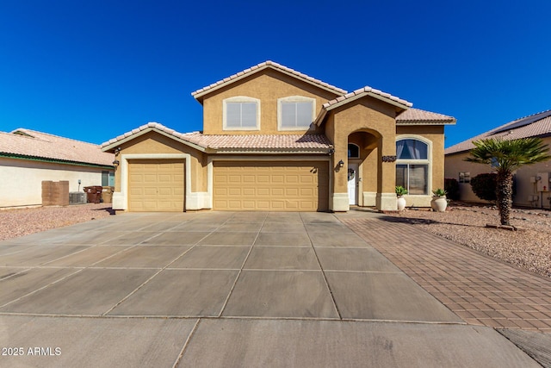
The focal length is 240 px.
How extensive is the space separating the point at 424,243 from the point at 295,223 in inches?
163

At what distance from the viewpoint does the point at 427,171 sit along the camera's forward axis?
44.2 feet

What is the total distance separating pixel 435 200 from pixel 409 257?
896 cm

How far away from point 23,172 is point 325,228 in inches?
732

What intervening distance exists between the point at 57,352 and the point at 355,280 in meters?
3.86

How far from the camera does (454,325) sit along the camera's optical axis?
2.76 m

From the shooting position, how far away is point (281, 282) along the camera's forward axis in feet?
12.7

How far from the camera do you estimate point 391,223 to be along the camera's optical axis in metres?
8.88

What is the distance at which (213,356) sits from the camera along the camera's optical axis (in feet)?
7.44

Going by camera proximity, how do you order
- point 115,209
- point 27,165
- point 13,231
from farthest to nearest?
point 27,165 → point 115,209 → point 13,231

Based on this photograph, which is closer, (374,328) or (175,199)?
(374,328)

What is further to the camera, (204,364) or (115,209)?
(115,209)

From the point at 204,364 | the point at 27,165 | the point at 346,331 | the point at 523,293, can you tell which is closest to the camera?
the point at 204,364

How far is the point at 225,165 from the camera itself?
40.4ft

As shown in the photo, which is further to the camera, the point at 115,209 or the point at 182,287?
the point at 115,209

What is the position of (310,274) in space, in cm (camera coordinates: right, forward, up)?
(62, 416, -160)

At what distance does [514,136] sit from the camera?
633 inches

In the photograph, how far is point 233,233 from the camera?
7180 millimetres

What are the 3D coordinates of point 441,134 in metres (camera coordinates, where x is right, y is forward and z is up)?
(9.34, 13.29, 2.81)

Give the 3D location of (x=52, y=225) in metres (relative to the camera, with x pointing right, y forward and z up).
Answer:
(-8.22, 8.68, -1.52)

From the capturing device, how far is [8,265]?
459 cm

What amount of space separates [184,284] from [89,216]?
10031 millimetres

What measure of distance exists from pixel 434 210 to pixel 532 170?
7.85 metres
